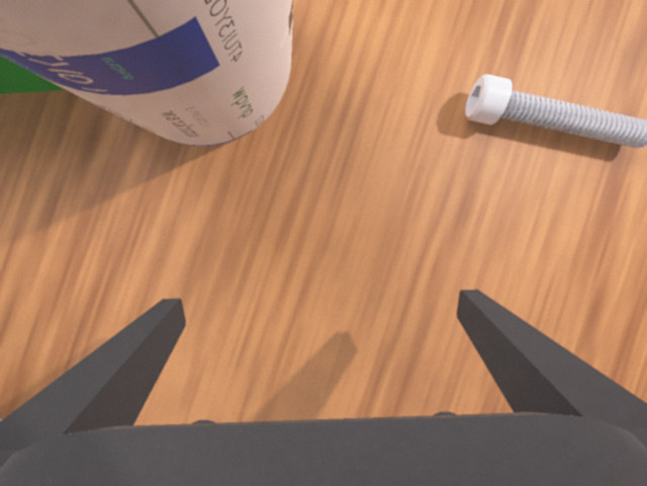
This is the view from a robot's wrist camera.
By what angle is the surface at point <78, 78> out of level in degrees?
About 86 degrees

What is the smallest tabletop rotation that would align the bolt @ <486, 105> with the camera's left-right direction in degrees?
About 12 degrees

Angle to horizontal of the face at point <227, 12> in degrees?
About 86 degrees

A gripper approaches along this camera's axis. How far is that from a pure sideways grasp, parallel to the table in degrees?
About 88 degrees

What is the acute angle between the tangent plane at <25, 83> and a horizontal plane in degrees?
About 90 degrees

